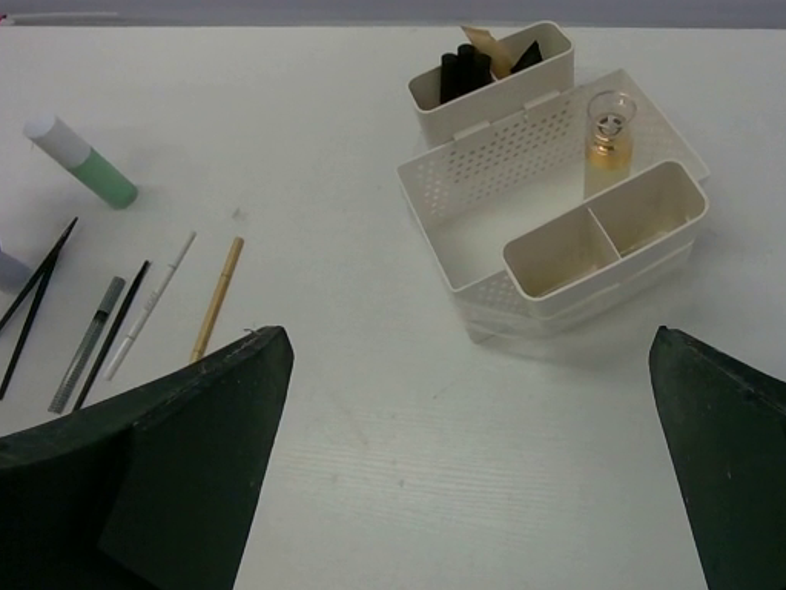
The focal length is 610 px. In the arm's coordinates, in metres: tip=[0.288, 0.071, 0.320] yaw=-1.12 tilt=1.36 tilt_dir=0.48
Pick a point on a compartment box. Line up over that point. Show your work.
Compartment box: pixel (562, 311)
Going straight down, the gripper lands at: (535, 500)
Offset right in the picture ≈ 0.028 m
Offset up in the picture ≈ 0.106 m
Picture right, in the arm's axes = (cos(yaw), sin(yaw)) = (cos(-1.12), sin(-1.12)) = (0.436, -0.900)
Picture up, in the arm's axes = (-sin(yaw), cos(yaw)) = (0.900, 0.436)
Move = offset right · picture right + offset up · picture up = 0.028 · (0.436, -0.900) + 0.106 · (0.900, 0.436) = (0.108, 0.021) m
Goal = tip + move = (0.288, 0.071) + (0.108, 0.021) = (0.396, 0.092) m
Length of the move = √(0.108² + 0.021²) = 0.110 m
Lined up before the move (within 0.02 m)? 0.110 ≥ 0.02, so no
